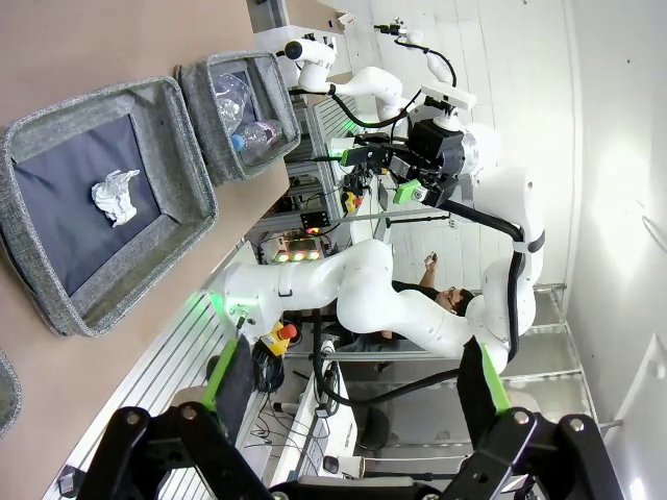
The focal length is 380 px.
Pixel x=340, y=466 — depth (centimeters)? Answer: 123.7 cm
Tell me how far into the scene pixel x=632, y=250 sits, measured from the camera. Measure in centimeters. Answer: 207.1 cm
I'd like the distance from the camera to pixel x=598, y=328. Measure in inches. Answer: 104.1 in
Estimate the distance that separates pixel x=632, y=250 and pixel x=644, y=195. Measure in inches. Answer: 16.7 in
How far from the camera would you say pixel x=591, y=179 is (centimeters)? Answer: 270.1 cm
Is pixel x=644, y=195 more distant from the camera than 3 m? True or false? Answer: false
